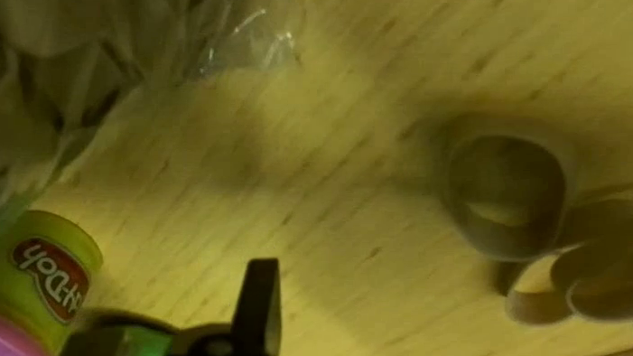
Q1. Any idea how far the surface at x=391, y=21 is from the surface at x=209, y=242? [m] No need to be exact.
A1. 0.11 meters

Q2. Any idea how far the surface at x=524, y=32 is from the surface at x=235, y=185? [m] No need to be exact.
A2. 0.10 meters

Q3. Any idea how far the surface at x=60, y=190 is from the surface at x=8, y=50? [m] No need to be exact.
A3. 0.15 meters

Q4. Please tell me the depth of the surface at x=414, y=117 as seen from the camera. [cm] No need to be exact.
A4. 18 centimeters

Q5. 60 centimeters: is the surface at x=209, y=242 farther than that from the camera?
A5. No

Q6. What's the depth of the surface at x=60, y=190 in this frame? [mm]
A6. 243 millimeters

